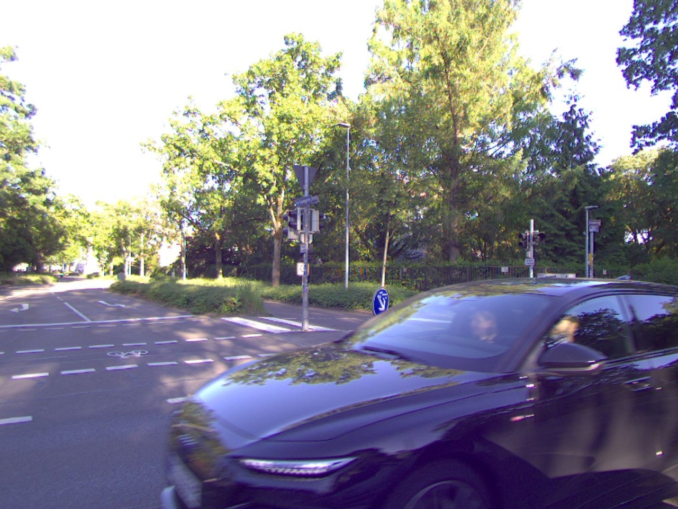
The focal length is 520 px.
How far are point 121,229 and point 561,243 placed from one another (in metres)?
64.2

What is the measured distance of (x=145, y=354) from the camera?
32.1 ft

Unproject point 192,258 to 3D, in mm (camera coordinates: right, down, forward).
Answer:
(-16756, 441, 58993)

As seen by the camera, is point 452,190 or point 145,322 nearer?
point 145,322

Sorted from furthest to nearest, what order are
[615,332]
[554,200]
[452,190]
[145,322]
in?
1. [554,200]
2. [452,190]
3. [145,322]
4. [615,332]

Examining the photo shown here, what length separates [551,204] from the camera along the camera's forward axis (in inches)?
1178

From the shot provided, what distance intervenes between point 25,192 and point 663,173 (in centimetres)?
4601

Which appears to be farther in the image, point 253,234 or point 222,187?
point 253,234

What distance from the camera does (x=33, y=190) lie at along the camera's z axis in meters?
47.7

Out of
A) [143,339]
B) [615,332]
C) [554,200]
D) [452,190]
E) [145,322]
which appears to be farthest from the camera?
[554,200]

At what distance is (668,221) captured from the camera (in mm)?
42950

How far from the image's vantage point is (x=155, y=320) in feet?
50.0

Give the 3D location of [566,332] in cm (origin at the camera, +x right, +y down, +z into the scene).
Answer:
(203, 67, 472)

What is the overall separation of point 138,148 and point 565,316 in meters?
27.1

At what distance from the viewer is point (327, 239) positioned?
47.3 m

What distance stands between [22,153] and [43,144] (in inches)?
211

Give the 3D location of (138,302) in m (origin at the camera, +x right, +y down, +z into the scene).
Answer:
(-8.64, 1.97, 22.19)

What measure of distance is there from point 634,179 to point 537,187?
23017 mm

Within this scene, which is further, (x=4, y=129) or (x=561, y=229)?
(x=4, y=129)

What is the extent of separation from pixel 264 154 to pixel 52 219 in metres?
51.6

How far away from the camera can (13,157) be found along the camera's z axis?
1626 inches

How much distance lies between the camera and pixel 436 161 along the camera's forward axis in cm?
2852

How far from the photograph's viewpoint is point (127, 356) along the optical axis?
31.3 feet
